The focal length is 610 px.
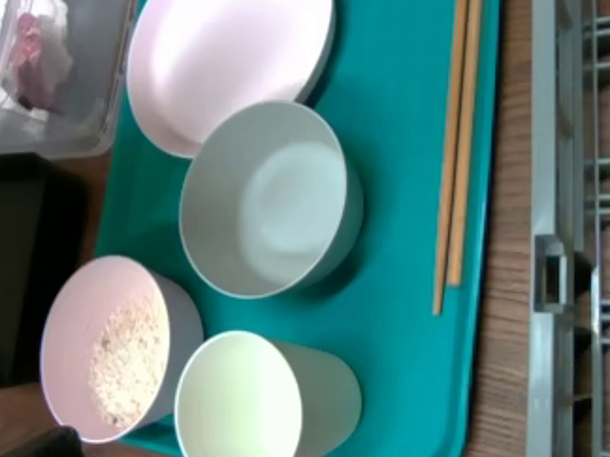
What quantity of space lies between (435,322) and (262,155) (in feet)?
0.531

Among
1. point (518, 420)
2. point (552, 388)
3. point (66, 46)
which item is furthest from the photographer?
point (66, 46)

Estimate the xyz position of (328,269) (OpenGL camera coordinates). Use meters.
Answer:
(0.015, -0.025, -0.362)

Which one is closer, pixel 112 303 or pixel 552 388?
pixel 552 388

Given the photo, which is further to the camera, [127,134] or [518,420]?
[127,134]

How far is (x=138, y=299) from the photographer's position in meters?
0.461

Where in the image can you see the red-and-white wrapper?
(34, 55)

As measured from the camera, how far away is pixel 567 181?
0.243m

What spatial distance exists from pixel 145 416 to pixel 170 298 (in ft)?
0.250

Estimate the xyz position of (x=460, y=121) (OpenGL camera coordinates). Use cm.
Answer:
(9.2, 6.3, -35.2)

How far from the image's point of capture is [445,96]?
0.365 metres

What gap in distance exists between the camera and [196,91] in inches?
18.81

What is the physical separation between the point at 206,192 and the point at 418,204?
0.453ft

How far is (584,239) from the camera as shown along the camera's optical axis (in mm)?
269

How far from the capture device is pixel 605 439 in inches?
10.94

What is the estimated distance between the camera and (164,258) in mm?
465

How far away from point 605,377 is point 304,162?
224 millimetres

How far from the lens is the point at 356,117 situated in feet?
1.306
